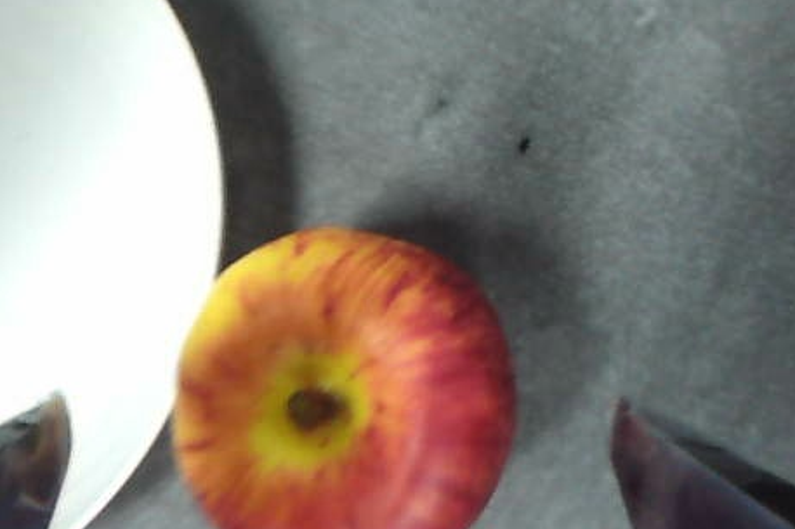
(1) Which way, left or right, should the plate at pixel 2,191 be dragged across the image to reach the apple?
Solution: Right
(2) Toward the apple, does the plate at pixel 2,191 need to move up or down in the image?
Solution: Down
(3) Depth check: is the apple closer to or farther from the camera than the plate at pixel 2,191 is? Answer closer or farther.
Solution: Closer
